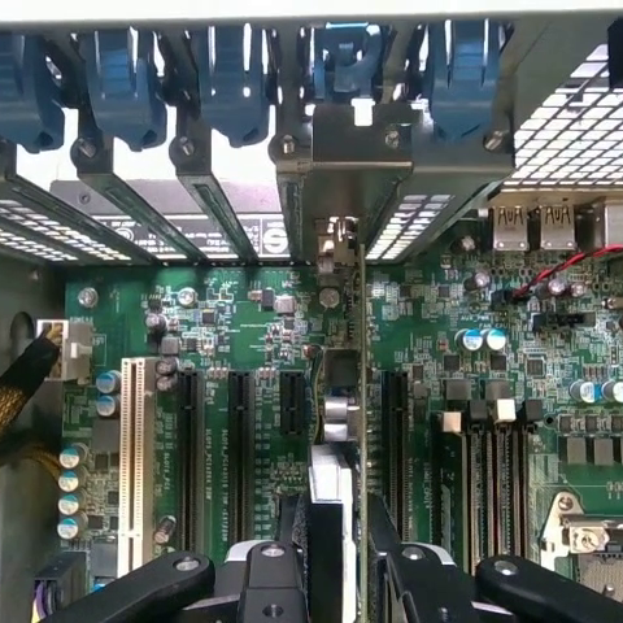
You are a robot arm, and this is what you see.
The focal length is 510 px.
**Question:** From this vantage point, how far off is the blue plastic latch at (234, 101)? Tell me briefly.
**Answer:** Roughly 9.0 centimeters.

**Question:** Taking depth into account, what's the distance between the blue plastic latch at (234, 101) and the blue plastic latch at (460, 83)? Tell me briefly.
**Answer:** It comes to 3.9 centimeters.

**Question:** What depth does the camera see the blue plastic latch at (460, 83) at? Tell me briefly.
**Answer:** I'd estimate 8.7 centimeters.

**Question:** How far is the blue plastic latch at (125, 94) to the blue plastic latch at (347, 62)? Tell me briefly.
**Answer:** I get 4.0 centimeters.

